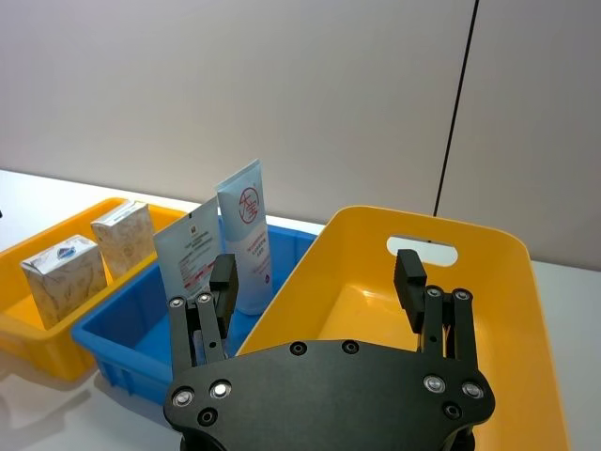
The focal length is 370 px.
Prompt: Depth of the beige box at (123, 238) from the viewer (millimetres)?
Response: 435

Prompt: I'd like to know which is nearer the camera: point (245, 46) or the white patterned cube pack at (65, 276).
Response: white patterned cube pack at (65, 276)

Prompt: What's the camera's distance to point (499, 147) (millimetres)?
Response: 467

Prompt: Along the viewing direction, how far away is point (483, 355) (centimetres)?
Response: 37.8

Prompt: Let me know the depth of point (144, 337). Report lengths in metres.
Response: 0.406

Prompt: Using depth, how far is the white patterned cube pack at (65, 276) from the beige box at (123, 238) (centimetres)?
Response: 9.0

